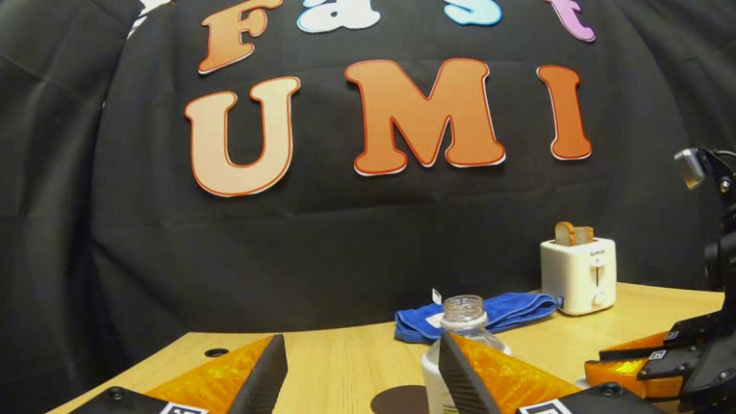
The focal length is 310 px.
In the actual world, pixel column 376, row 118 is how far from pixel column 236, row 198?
357 mm
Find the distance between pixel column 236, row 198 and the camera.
619 mm
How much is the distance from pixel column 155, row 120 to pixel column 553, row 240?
1071 mm
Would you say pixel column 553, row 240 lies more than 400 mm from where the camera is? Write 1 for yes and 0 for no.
1
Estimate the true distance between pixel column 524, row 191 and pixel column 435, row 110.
289 mm
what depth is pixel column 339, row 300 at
626 mm
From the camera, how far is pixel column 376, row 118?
623 mm
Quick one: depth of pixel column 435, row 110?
624 mm
